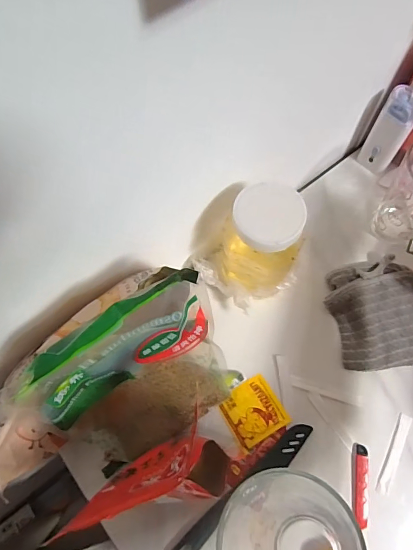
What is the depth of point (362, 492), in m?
0.415
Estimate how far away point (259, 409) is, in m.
0.452
